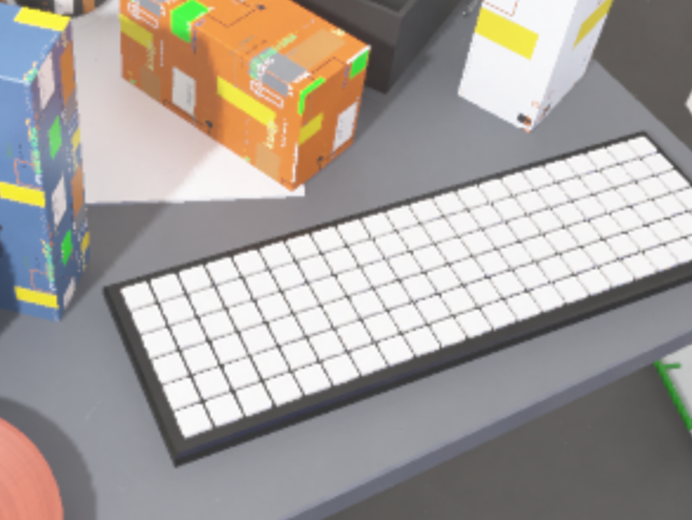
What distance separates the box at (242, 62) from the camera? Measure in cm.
69.3cm
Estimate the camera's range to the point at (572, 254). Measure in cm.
72.1cm
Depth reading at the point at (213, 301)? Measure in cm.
65.7cm
